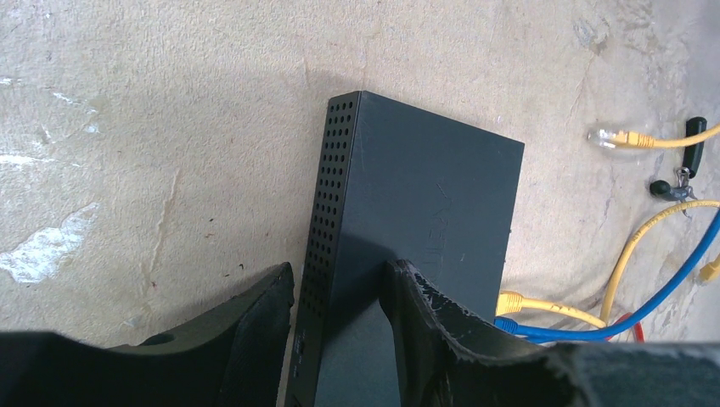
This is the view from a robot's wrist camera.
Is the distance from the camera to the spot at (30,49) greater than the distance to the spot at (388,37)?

No.

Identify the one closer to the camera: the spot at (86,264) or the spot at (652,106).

spot at (86,264)

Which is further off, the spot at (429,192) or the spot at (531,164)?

spot at (531,164)

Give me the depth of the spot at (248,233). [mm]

140

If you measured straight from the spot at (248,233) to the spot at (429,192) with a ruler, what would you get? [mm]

75

